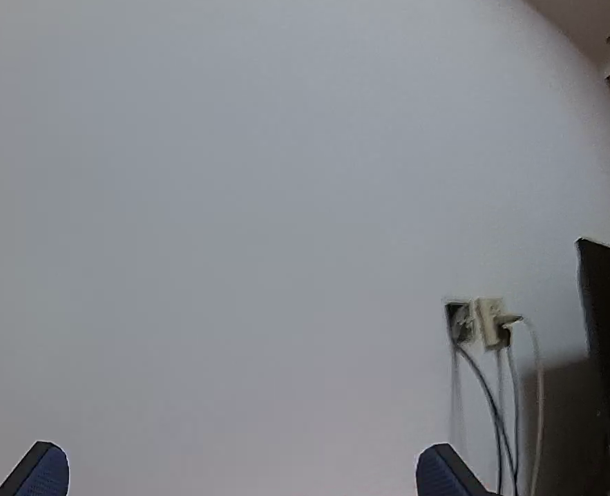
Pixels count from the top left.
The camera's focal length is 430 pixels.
Operator: Give the 3D distance separating pixel <167, 312> and pixel <278, 93>.
Robot: approx. 0.386 m
Operator: Who is nearer to the camera, pixel <549, 434> or pixel <167, 312>?
Robot: pixel <167, 312>
Operator: Distance of pixel <159, 137> relative to pixel <117, 155>?
Robot: approx. 0.064 m
Operator: How far back from the lens is pixel <159, 137>?
Robot: approx. 0.526 m
Operator: I'd like the distance from the camera to pixel <131, 380>.
Robot: approx. 0.422 m
Operator: How far back from pixel <117, 155> is pixel <278, 93> along the optical axis?
Robot: approx. 0.162 m
